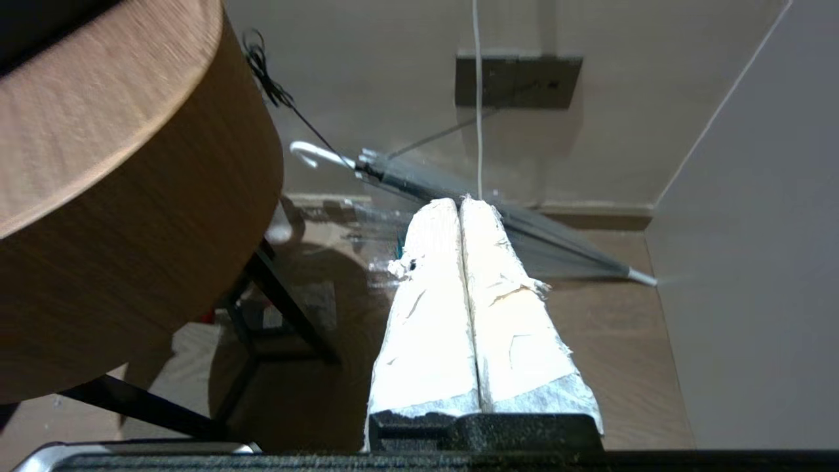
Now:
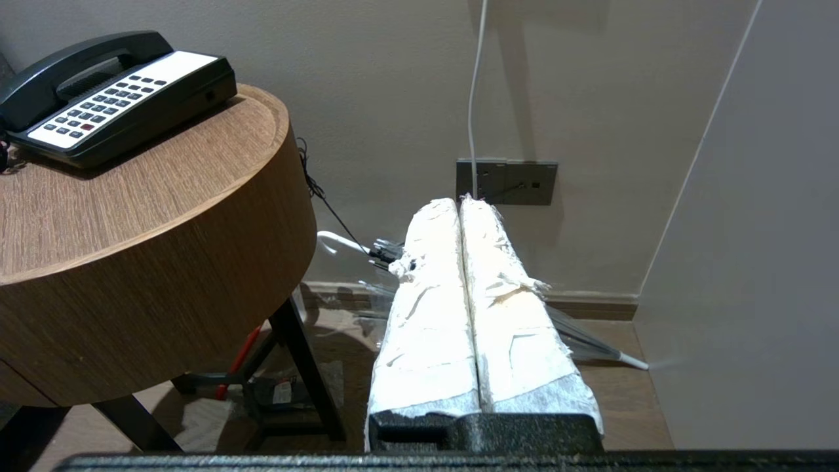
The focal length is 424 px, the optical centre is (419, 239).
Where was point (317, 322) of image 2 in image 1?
[304, 238]
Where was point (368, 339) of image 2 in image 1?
[359, 257]
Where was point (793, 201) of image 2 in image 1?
out of view
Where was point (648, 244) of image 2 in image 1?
[676, 152]
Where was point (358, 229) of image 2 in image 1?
[337, 140]
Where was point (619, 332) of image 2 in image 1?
[628, 245]
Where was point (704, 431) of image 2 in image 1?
[714, 359]
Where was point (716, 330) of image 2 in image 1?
[749, 262]
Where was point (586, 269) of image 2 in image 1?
[601, 179]
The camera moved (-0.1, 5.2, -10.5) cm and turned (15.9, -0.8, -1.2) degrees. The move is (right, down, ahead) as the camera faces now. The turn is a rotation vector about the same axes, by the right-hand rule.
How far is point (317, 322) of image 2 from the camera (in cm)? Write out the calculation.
Match in image 1: (304, 238)
Lens distortion: small
Without the rotation = (304, 238) rotated by (-15.9, 0.8, 1.2) degrees = (305, 356)
Disparity in y = 356 - 322 = 34 px
Pixels from centre = 356 - 239 = 117 px
Depth = (focal length * move down - pixels from centre * move ahead) / disparity = (424 * 5.2 - 117 * (-10.5)) / 34 = (2204.8 - (-1228.5)) / 34 = 3433.3 / 34 = 101.0 cm
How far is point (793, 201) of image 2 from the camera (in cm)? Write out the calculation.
Match in image 1: out of view, so can't triangulate
Depth by eye ≈ 46.5 cm
